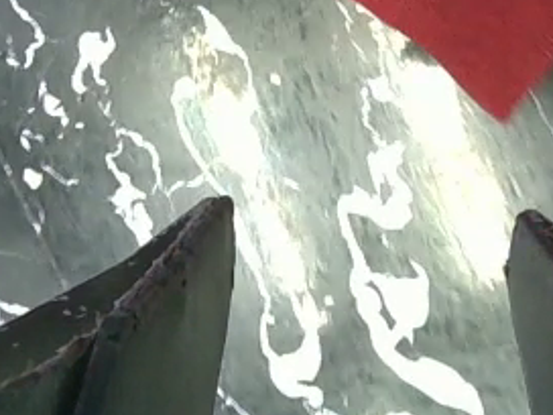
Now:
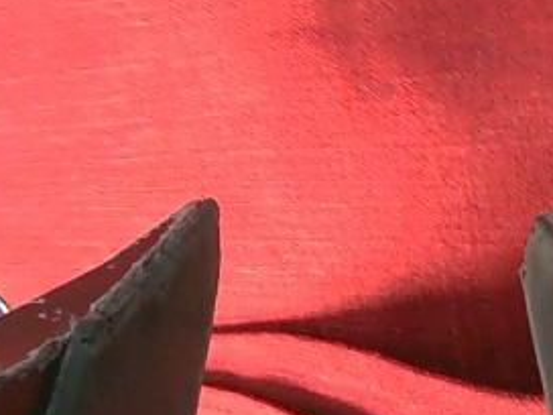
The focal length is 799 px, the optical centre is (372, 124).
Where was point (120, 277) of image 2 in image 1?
on the gripper
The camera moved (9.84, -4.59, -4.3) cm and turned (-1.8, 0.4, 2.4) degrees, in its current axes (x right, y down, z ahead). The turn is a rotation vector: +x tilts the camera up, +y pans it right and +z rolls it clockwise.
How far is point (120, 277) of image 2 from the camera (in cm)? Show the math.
In image 1: it moves with the camera, so can't triangulate
Estimated depth ≈ 10.7 cm
